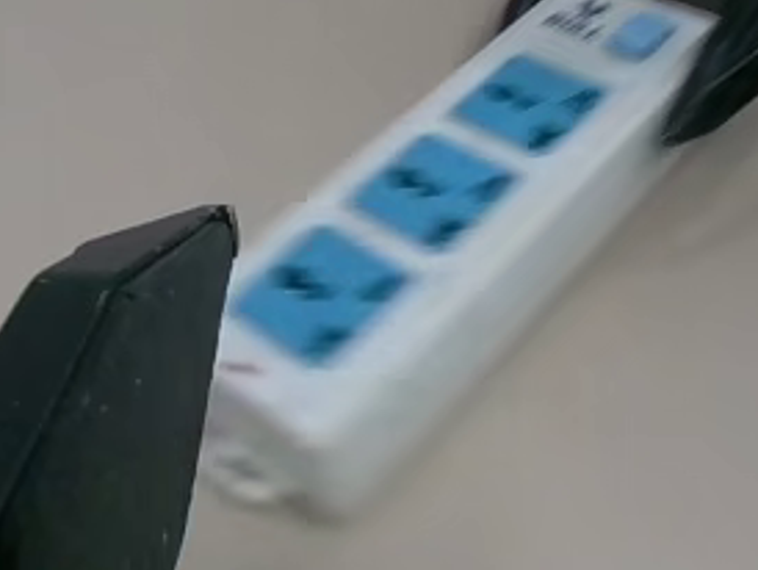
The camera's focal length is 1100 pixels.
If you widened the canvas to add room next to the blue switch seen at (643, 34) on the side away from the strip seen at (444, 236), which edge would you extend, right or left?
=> right
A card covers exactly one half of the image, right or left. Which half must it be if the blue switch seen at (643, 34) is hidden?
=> right
